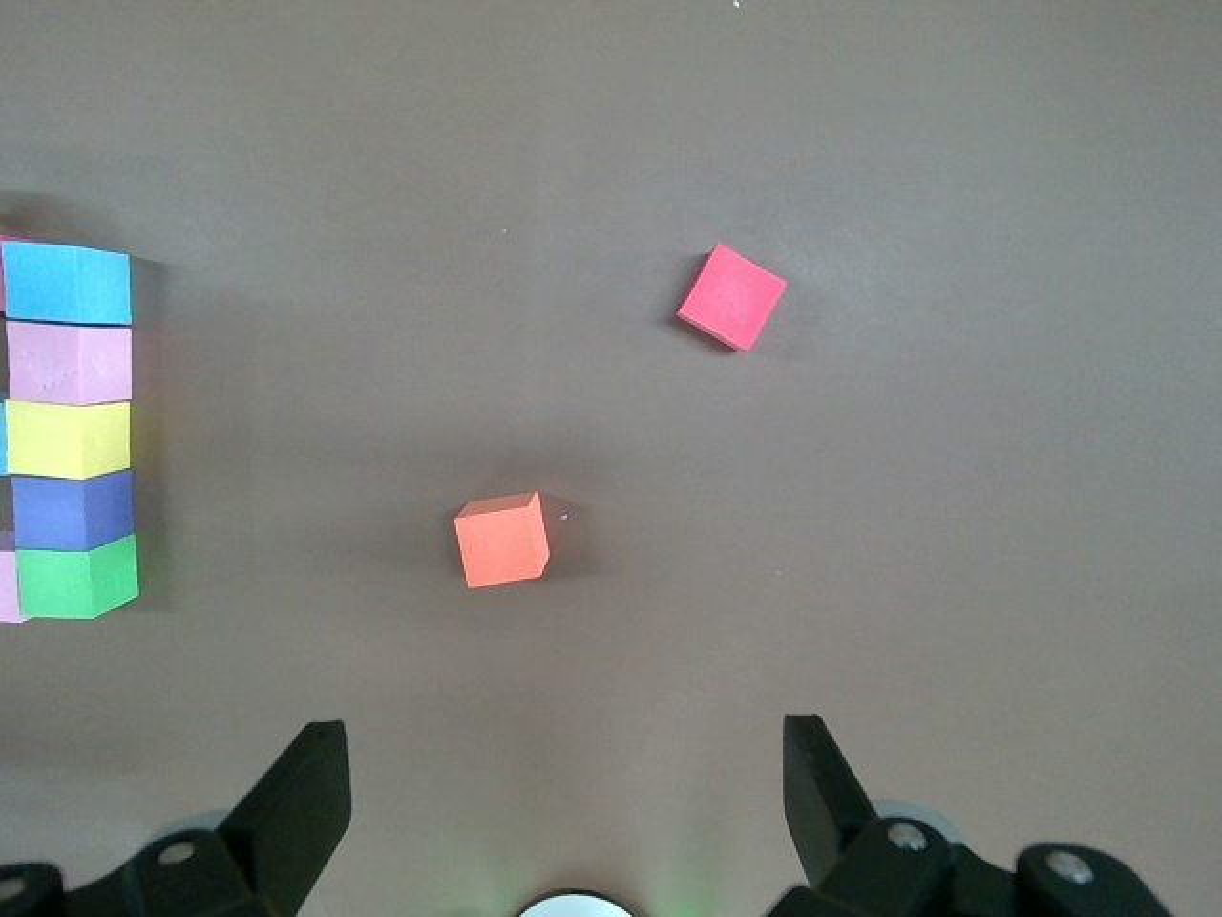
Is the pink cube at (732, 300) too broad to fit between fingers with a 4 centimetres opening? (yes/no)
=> yes
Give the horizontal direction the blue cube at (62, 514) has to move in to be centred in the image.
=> right
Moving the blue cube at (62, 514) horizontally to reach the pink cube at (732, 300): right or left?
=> right
